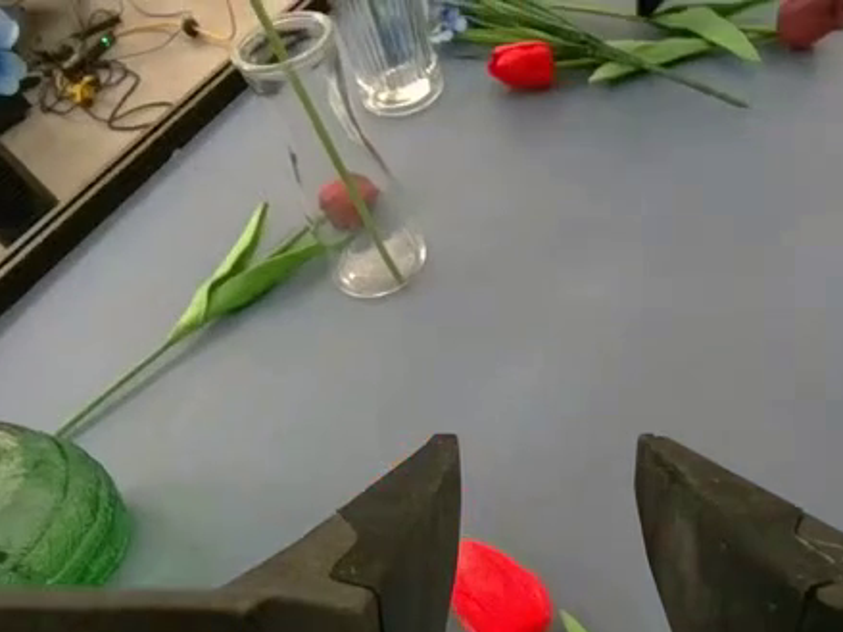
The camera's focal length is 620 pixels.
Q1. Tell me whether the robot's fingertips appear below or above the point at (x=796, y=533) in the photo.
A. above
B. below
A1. A

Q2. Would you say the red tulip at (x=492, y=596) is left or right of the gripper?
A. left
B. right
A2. A

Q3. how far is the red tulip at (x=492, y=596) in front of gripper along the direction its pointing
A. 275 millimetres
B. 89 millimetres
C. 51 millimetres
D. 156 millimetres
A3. B

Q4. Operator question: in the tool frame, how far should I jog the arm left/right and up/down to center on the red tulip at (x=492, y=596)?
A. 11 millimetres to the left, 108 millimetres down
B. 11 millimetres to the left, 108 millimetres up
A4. A

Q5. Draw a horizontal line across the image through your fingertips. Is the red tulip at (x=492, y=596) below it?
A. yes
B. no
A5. A

